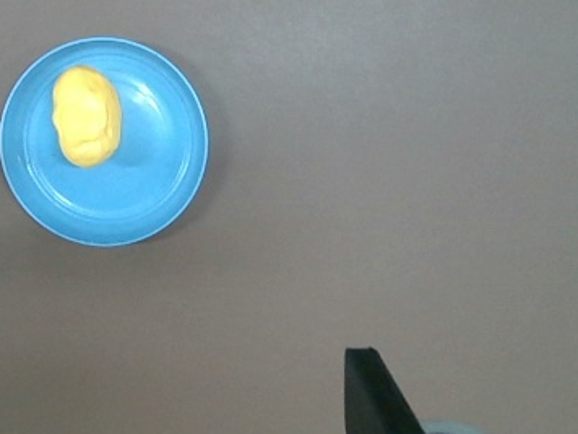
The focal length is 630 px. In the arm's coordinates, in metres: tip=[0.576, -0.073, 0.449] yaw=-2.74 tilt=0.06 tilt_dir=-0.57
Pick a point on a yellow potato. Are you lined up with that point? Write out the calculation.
Yellow potato: at (88, 112)
Spot straight below the gripper: (202, 166)
Offset right in the picture ≈ -0.100 m
Offset up in the picture ≈ 0.053 m
Picture right, in the arm's axes = (cos(yaw), sin(yaw)) = (cos(-2.74), sin(-2.74)) = (-0.920, -0.391)
Picture up, in the arm's axes = (-sin(yaw), cos(yaw)) = (0.391, -0.920)
Move = offset right · picture right + offset up · picture up = -0.100 · (-0.920, -0.391) + 0.053 · (0.391, -0.920) = (0.113, -0.010) m
Target = tip + move = (0.576, -0.073) + (0.113, -0.010) = (0.689, -0.083) m
Length of the move = √(0.113² + (-0.010)²) = 0.113 m
Lined up (within 0.02 m)? 0.113 ≥ 0.02, so no
